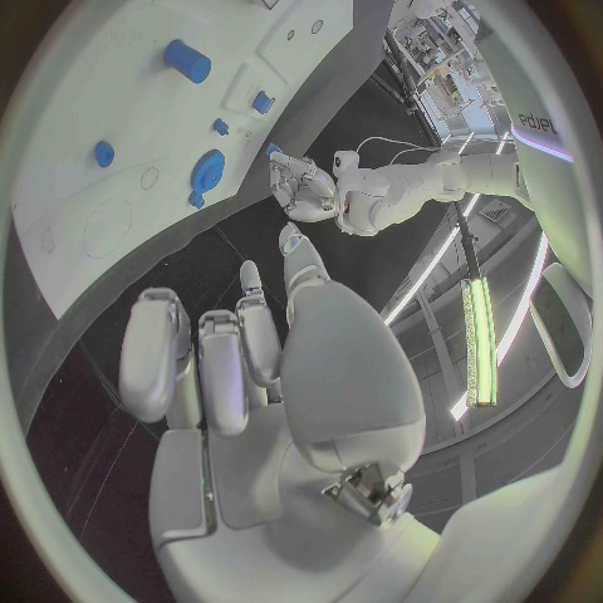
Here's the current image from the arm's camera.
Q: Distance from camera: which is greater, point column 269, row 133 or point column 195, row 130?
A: point column 269, row 133
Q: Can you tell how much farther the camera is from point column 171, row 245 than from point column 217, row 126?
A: about 0.111 metres
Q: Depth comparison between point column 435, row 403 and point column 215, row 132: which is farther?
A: point column 435, row 403
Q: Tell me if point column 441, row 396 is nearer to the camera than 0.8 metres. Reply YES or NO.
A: NO
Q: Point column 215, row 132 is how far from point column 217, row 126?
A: about 0.015 metres
